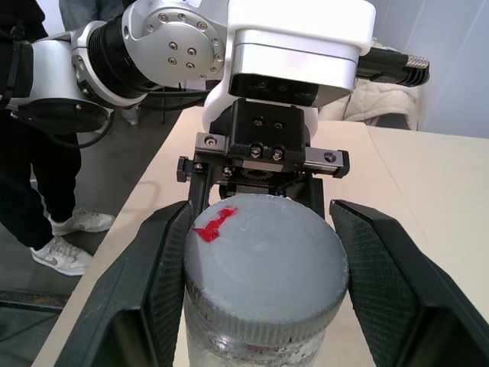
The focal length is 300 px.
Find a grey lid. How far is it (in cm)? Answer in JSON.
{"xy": [267, 264], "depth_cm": 8.1}
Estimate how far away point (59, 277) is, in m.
0.983
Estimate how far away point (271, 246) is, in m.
0.086
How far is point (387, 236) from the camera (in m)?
0.071
